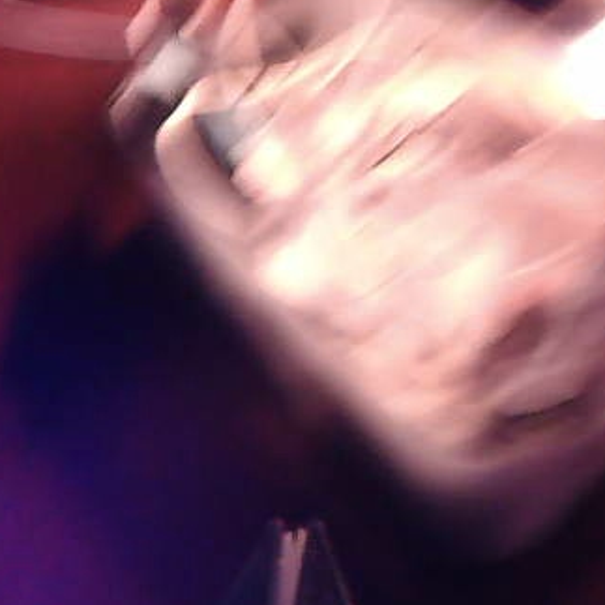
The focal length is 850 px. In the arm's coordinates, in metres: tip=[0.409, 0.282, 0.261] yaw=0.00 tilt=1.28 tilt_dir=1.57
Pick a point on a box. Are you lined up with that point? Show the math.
Box: at (493, 287)
Going straight down, the gripper lands: below the picture
Offset right in the picture ≈ 0.042 m
Offset up in the picture ≈ 0.117 m
Picture right, in the arm's axes = (cos(yaw), sin(yaw)) = (cos(0.00), sin(0.00)) = (1.000, 0.000)
Picture up, in the arm's axes = (-sin(yaw), cos(yaw)) = (0.000, 1.000)
Move = offset right * picture right + offset up * picture up = 0.042 * (1.000, 0.000) + 0.117 * (0.000, 1.000) = (0.042, 0.117) m
Target = tip + move = (0.409, 0.282) + (0.042, 0.117) = (0.451, 0.399) m
Length of the move = sqrt(0.042^2 + 0.117^2) = 0.124 m
Lined up (within 0.02 m)? 0.124 >= 0.02, so no
